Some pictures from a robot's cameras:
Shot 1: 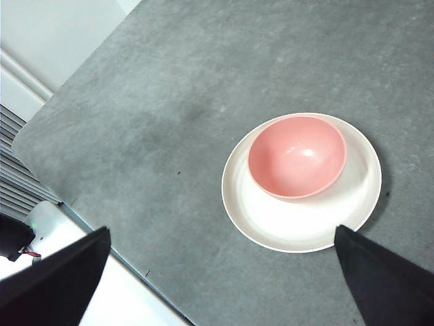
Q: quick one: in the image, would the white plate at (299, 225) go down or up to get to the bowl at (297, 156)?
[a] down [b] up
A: b
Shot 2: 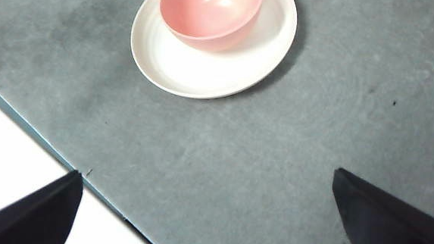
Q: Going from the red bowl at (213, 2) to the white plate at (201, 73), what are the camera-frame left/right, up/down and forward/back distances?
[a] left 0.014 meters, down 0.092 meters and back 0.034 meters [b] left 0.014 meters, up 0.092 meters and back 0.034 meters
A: a
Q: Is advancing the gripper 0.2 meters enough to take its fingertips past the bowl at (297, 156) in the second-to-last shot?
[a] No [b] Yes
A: a
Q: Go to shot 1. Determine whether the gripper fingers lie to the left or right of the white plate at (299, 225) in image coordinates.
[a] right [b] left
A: b
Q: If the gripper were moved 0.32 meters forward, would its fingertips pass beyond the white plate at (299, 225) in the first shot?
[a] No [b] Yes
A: b
